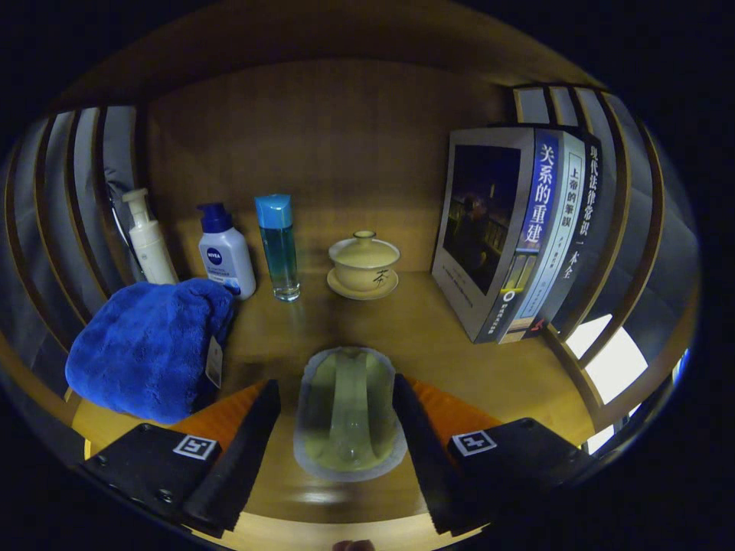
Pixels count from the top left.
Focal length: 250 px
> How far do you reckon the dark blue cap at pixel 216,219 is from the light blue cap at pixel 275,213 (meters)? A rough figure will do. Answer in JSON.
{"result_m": 0.08}
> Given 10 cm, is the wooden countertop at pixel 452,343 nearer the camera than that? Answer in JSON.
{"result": false}
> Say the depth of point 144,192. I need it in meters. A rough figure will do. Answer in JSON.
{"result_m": 0.20}
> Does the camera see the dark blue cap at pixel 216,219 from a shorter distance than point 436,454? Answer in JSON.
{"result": false}
